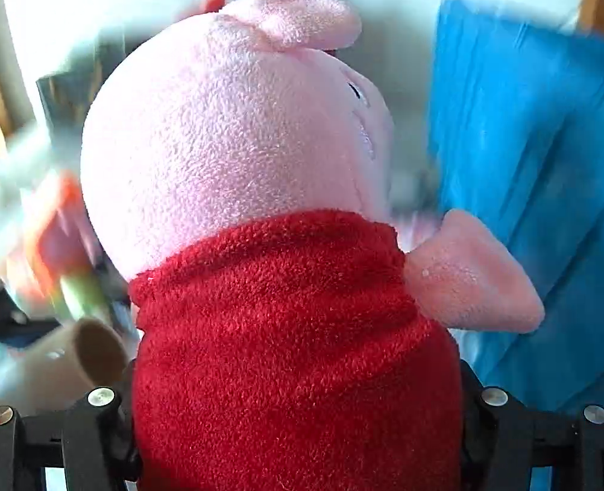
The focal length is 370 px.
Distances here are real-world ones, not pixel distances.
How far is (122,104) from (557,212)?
0.625 ft

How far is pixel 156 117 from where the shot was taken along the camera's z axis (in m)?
0.083

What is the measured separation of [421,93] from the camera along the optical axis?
788 millimetres

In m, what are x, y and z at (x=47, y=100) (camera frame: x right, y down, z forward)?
(-0.598, -0.331, 0.674)

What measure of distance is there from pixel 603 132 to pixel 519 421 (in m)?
0.142

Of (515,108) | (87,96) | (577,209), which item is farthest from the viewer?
(87,96)

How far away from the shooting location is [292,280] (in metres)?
0.078

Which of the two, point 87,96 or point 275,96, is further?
point 87,96

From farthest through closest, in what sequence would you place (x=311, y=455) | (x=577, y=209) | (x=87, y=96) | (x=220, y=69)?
(x=87, y=96)
(x=577, y=209)
(x=220, y=69)
(x=311, y=455)

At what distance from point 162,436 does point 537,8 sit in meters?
0.965

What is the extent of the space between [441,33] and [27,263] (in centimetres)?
61.1

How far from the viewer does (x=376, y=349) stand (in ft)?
0.250

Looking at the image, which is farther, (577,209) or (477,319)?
(577,209)

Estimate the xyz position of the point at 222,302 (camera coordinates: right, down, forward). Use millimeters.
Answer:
(-17, 12, 78)

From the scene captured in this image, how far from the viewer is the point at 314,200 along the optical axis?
0.284 ft

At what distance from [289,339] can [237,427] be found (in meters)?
0.021

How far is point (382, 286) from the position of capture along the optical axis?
8.7 cm

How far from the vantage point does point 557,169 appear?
6.17 inches

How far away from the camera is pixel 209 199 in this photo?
0.082m

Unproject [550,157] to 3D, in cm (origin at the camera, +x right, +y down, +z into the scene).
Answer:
(13.4, -4.5, 16.4)

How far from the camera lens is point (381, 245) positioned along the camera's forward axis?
0.302 ft

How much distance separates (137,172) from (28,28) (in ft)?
3.312

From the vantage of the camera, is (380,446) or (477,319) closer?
(380,446)
